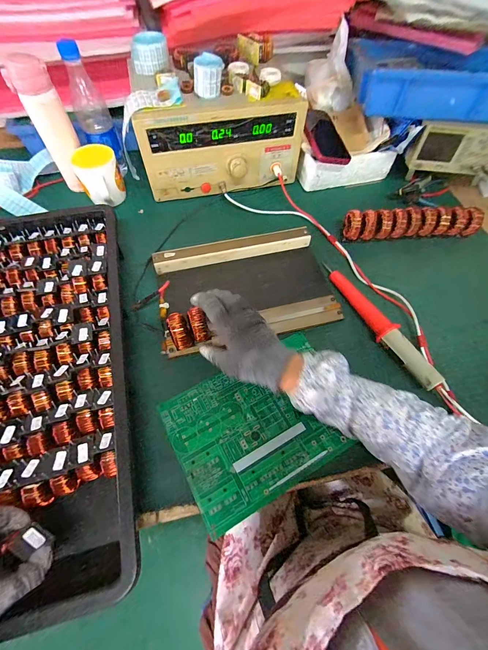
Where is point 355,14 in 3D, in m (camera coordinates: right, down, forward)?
(0.263, -0.735, 0.689)

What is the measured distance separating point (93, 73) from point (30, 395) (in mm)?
726

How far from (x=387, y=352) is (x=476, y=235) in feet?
1.17

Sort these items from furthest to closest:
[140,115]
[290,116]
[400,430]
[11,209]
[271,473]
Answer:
[11,209], [290,116], [140,115], [271,473], [400,430]

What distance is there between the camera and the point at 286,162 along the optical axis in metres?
0.63

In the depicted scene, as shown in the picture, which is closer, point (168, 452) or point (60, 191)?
point (168, 452)

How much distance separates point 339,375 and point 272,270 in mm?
274

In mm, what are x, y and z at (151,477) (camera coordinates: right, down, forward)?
(-122, 203, 387)

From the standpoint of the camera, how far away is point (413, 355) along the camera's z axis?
440 millimetres

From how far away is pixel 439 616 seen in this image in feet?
0.61

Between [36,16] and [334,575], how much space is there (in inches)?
42.18

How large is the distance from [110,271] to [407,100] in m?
0.63

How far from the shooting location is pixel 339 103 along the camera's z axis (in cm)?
68.8

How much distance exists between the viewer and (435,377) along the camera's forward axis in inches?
16.85

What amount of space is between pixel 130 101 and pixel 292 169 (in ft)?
1.12

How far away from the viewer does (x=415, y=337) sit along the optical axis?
49.6 cm

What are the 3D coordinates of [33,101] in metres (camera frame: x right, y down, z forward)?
(-0.369, -0.392, 0.511)

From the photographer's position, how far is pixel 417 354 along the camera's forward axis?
1.457 feet

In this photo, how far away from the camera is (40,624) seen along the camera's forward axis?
0.834ft

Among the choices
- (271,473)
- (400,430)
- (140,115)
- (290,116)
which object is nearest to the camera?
(400,430)

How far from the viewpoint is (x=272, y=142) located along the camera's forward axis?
59.0cm

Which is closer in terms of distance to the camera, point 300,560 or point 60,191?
point 300,560

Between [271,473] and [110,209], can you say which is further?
[110,209]
